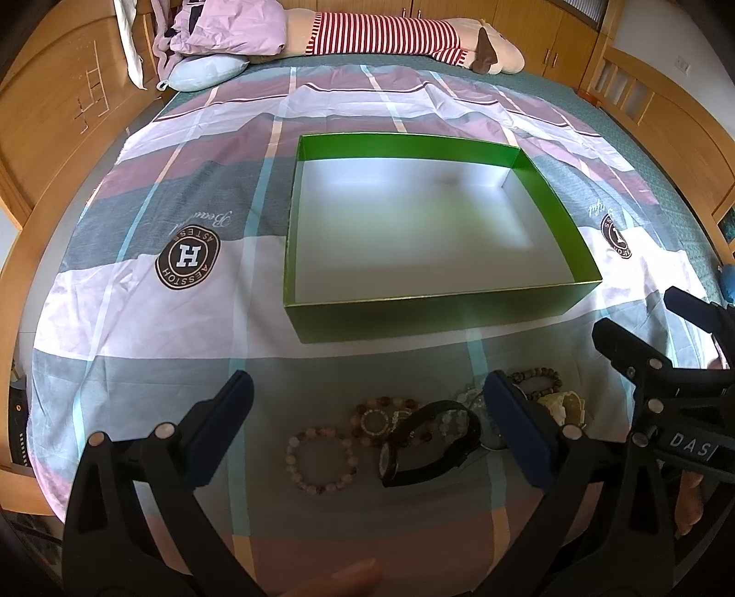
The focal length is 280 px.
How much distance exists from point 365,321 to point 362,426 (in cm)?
8.3

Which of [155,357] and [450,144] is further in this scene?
[450,144]

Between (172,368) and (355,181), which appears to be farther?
(355,181)

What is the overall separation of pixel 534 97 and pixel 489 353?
0.883 meters

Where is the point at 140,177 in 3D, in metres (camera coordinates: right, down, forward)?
(-0.389, -0.196, 0.337)

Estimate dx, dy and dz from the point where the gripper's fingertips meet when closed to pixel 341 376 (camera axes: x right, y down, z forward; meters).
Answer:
(-0.021, 0.033, 0.089)

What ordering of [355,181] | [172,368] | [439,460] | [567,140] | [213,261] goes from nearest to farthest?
[439,460], [172,368], [213,261], [355,181], [567,140]

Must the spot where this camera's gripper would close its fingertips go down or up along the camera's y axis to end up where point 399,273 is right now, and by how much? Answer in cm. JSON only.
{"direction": "up", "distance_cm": 5.3}

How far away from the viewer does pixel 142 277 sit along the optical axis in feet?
0.806

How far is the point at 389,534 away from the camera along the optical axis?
6.14 inches

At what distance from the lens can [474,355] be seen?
0.235 metres

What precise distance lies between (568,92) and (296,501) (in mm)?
1735

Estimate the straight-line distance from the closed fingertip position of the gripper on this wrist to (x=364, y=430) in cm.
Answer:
9.8

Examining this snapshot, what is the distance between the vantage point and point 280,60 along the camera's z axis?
0.643 m

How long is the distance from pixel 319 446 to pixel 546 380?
0.214m

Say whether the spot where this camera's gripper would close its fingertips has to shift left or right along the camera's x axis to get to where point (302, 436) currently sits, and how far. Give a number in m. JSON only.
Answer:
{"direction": "left", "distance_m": 0.049}

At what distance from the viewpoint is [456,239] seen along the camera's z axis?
0.969 ft

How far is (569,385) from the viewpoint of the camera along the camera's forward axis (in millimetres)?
220

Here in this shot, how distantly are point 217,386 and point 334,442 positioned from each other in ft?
0.355

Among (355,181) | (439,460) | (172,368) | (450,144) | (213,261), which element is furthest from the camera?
(355,181)

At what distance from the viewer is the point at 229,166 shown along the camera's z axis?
0.340m

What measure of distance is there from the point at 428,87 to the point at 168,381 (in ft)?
2.214

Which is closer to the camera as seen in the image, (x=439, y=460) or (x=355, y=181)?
(x=439, y=460)

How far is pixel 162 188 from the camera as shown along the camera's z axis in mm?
319

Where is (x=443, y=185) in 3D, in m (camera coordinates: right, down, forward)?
(0.099, -0.139, 0.339)

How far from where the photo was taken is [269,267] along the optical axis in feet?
0.866

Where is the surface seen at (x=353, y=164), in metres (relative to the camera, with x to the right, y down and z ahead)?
(-0.017, -0.148, 0.304)
